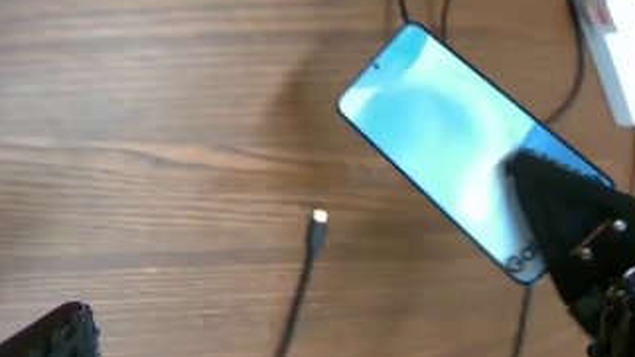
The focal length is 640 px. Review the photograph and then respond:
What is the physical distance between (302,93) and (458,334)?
0.252 metres

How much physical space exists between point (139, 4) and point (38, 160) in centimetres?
12.0

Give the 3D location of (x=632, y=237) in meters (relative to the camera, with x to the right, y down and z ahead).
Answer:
(0.152, 0.028, 0.310)

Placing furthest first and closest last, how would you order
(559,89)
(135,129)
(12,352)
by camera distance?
(559,89)
(135,129)
(12,352)

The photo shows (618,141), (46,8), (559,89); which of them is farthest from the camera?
(618,141)

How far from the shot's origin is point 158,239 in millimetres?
438

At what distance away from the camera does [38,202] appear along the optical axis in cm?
40.1

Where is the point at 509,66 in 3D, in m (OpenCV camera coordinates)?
(0.179, -0.105, 0.586)

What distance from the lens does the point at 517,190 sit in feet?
1.143

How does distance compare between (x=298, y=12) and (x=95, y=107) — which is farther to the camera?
(x=298, y=12)

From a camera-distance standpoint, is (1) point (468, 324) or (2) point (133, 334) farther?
(1) point (468, 324)

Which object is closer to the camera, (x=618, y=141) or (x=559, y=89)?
(x=559, y=89)

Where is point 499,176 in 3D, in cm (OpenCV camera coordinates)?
(10.3, -0.2, 36.0)

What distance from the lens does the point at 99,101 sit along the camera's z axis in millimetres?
415

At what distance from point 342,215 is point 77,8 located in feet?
0.797

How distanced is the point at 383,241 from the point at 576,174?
8.43 inches

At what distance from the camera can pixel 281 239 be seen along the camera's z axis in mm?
482

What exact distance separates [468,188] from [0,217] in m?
0.277

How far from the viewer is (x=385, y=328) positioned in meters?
0.529

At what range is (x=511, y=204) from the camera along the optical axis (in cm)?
35.6

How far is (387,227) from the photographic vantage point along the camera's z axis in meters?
0.527

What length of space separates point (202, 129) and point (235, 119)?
0.026 metres

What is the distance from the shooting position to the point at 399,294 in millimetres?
535
